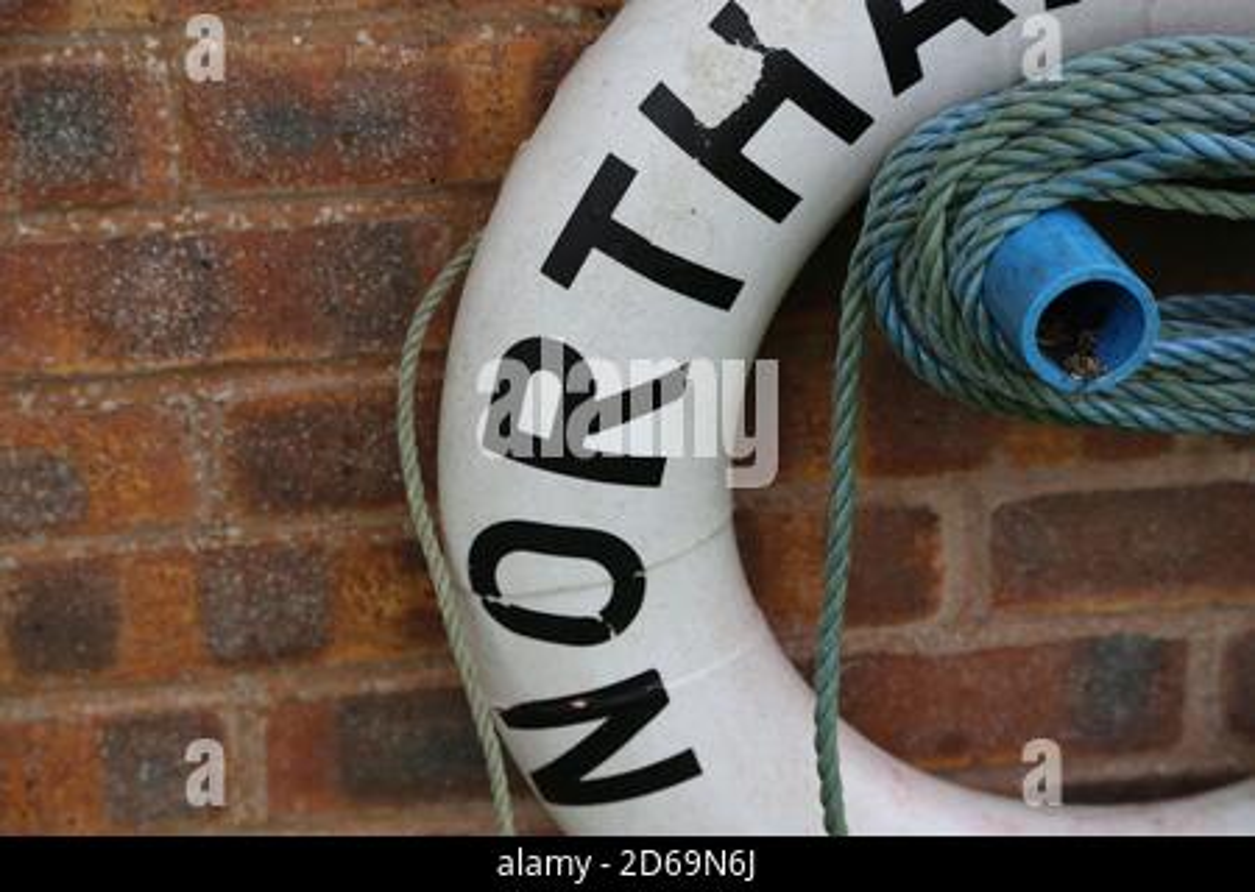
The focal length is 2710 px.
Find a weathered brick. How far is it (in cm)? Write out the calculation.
Location: (1019, 701)
Opposite edges: (843, 709), (1183, 692)
Size in the image = √((1183 - 843)² + (709 - 692)²) = 340 px
Actual size ≈ 17.0 cm
Distance = focal length · actual size / size in the image = 2710 · 17.0 / 340 = 135.5 cm
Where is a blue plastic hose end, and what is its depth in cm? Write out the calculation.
Location: (1069, 305)
Opposite edges: (1010, 235), (1130, 374)
Size in the image = √((1130 - 1010)² + (374 - 235)²) = 184 px
Actual size ≈ 7.4 cm
Distance = focal length · actual size / size in the image = 2710 · 7.4 / 184 = 109.0 cm
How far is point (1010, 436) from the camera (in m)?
1.311
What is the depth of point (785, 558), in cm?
132.0
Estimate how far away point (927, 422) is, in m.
1.305
